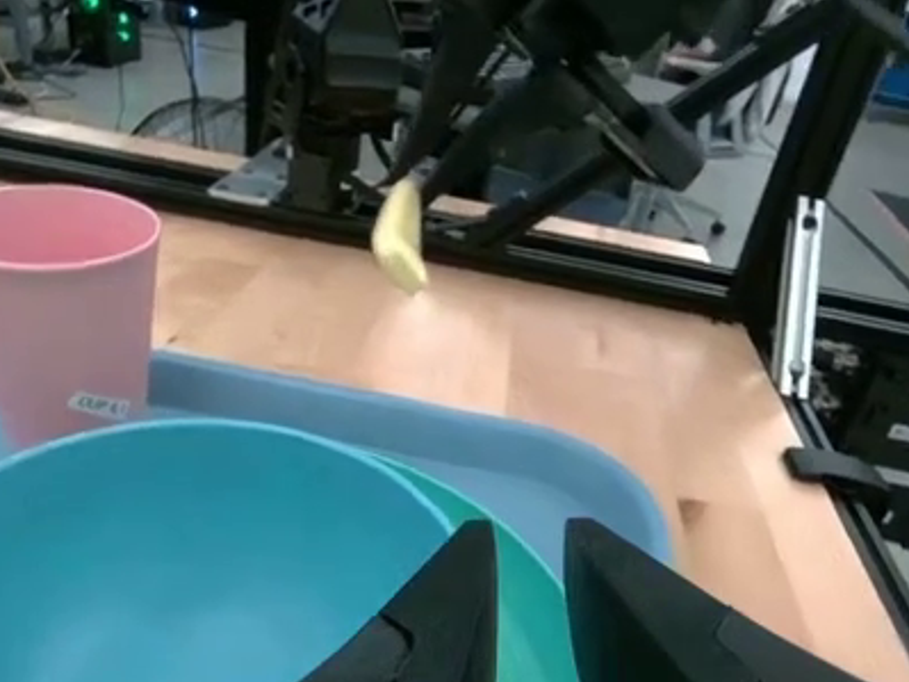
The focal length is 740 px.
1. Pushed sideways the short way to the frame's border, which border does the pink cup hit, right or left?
Left
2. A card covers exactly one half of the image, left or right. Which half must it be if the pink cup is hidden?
Left
